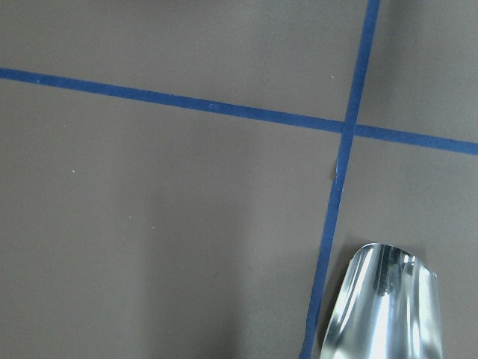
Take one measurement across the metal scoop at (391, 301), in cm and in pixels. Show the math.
Actual span ≈ 9.0 cm
Opposite edges: (335, 301), (438, 301)
Span in pixels = 438 − 335 = 103 px
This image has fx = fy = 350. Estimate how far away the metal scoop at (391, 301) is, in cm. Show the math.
Distance = focal length × actual span ÷ span in pixels = 350 × 9.0 ÷ 103 = 30.6 cm
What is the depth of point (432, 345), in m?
0.282
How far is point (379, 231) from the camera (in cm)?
30.3
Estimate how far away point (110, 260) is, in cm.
32.4
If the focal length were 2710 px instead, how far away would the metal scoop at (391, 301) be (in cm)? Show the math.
Distance = focal length × actual span ÷ span in pixels = 2710 × 9.0 ÷ 103 = 236.8 cm
